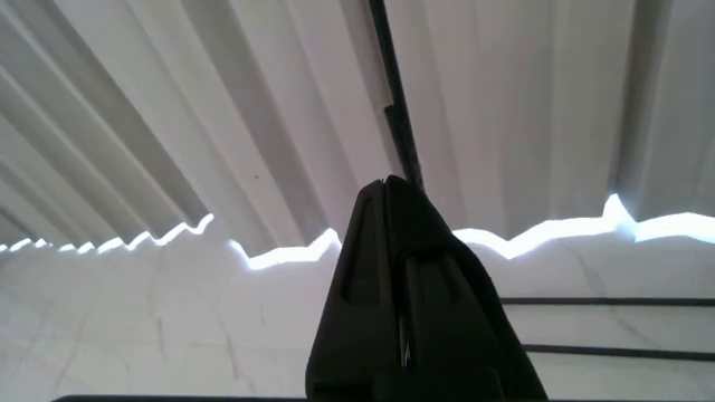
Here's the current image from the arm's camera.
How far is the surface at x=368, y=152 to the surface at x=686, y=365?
About 0.97 m, straight-line.
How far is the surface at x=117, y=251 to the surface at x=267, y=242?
About 0.94 m, straight-line.
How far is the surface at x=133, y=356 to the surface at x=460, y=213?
About 1.34 m, straight-line.
